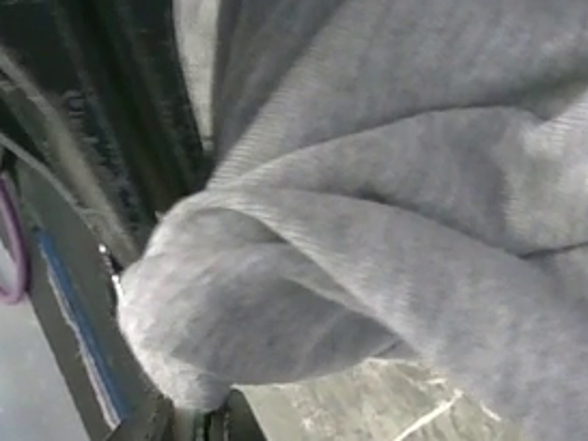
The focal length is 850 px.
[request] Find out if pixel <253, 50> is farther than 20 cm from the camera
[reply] No
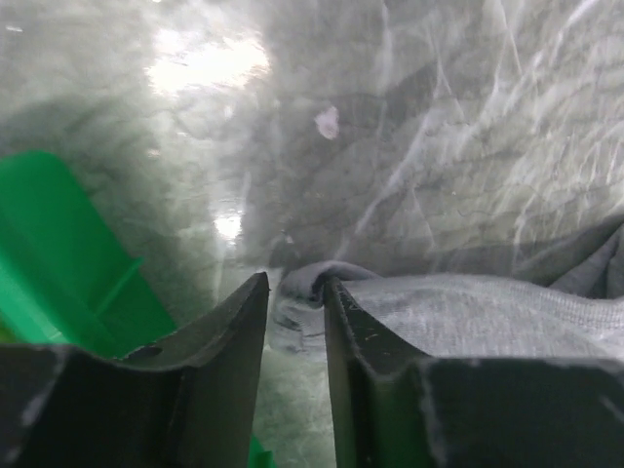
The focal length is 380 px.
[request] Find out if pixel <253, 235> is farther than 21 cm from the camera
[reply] No
